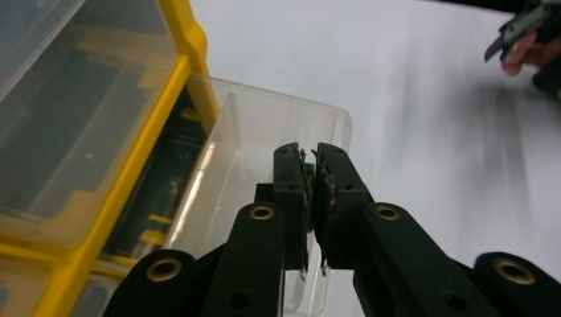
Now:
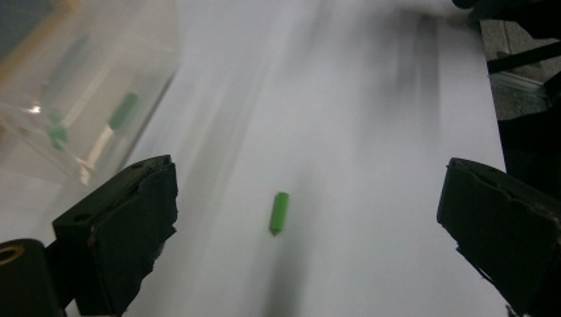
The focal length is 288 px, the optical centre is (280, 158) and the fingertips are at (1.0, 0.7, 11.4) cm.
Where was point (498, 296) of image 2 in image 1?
out of view
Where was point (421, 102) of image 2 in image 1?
[510, 185]
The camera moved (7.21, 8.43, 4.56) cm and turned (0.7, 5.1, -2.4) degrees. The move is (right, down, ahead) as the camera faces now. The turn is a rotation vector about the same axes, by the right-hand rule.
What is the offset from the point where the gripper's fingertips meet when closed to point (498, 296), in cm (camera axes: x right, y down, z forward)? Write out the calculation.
Same point in image 1: out of view, so can't triangulate
Depth by eye: about 17.5 cm
Right of the camera: about 13.4 cm
Down from the camera: about 8.5 cm
Offset = (right, down, depth) - fingertips = (13.4, 8.5, 17.5) - (1.0, 0.7, 11.4) = (12.4, 7.8, 6.1) cm
Between the fingers? no
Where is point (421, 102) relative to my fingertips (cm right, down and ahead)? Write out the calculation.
Same point in image 1: (510, 185)
Lens distortion: small
With the camera's turn undone = (510, 185) rotated by (-0.7, -5.1, 2.4) degrees = (470, 195)
Shift in y = 195 - 102 = 93 px
Pixels from centre = 195 - 158 = 37 px
Depth = (focal length * move down - pixels from centre * move ahead) / shift = (288 * 8.43 - 37 * 4.56) / 93 = (2427.84 - 168.72) / 93 = 2259.12 / 93 = 24.3 cm
Right of the camera = (x - centre x) * depth / focal length = (421 - 280) * 24.3 / 288 = 11.9 cm
Down from the camera = (y - centre y) * depth / focal length = (102 - 158) * 24.3 / 288 = -4.7 cm
Offset = (right, down, depth) - fingertips = (11.9, -4.7, 24.3) - (1.0, 0.7, 11.4) = (10.9, -5.4, 12.9) cm
Between the fingers? no
